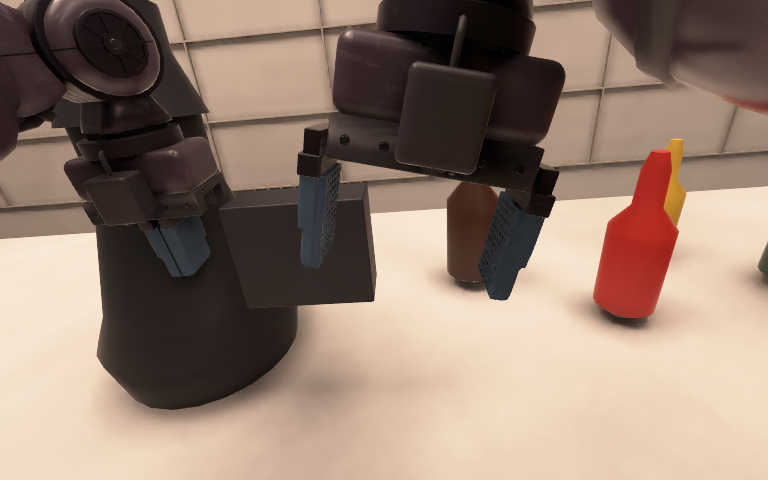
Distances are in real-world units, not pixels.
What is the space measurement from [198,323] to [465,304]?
35.6 cm

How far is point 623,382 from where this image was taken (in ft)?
1.175

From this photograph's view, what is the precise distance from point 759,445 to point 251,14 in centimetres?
180.5

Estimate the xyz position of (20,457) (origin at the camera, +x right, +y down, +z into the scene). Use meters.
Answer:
(-0.367, 0.220, 0.337)

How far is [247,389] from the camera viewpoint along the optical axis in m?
0.392

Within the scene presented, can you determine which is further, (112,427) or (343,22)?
(343,22)

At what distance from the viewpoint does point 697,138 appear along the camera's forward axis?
154.8 cm

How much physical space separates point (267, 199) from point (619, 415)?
390 millimetres

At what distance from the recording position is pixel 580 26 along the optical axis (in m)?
1.380

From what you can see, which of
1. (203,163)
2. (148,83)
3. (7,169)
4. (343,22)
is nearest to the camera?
(148,83)

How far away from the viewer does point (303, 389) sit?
0.385m

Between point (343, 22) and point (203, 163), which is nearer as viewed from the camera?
point (203, 163)

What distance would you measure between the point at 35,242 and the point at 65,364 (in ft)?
2.397

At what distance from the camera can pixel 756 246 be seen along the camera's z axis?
1.938 feet

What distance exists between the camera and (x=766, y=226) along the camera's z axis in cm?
65.6

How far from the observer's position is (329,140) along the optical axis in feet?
0.487

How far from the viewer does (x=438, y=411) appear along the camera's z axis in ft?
1.131

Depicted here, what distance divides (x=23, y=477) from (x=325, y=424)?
287 mm

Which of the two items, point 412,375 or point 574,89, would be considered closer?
point 412,375

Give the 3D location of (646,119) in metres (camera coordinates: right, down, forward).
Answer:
(1.198, -0.550, 1.521)

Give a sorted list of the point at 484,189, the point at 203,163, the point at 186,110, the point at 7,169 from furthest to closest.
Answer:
the point at 7,169, the point at 484,189, the point at 186,110, the point at 203,163

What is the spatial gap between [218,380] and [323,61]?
144.2cm

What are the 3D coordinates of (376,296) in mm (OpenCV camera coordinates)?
(-12, 93, 546)
